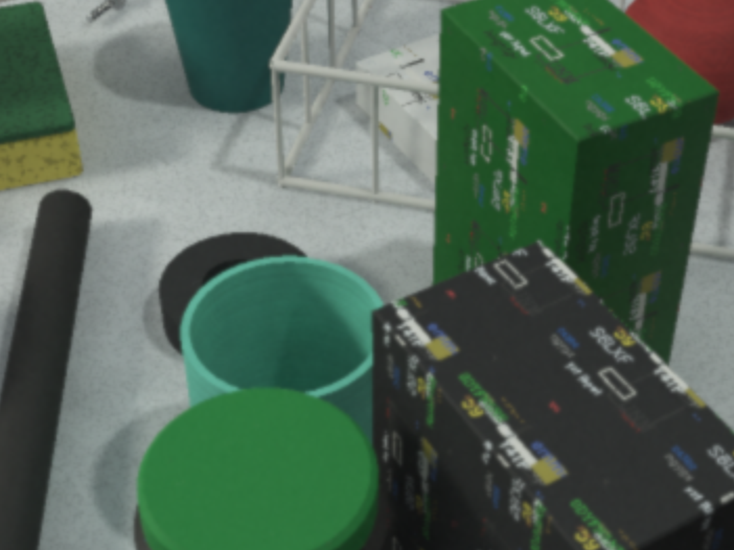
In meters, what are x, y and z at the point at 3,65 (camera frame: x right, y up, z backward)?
(-0.181, 0.104, -0.749)

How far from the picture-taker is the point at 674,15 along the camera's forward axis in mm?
717

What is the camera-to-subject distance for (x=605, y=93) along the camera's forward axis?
512 mm

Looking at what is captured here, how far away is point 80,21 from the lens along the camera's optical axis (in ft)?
2.752

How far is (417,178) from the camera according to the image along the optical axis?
73.5 cm

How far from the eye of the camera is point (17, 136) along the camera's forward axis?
2.330 ft

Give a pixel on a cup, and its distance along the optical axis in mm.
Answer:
(228,17), 726 mm

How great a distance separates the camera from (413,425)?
1.450ft

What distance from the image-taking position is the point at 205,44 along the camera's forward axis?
2.432 ft

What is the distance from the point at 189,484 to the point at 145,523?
1.6 centimetres

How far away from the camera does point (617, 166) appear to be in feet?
1.677

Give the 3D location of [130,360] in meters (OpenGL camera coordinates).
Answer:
(-0.102, -0.037, -0.645)
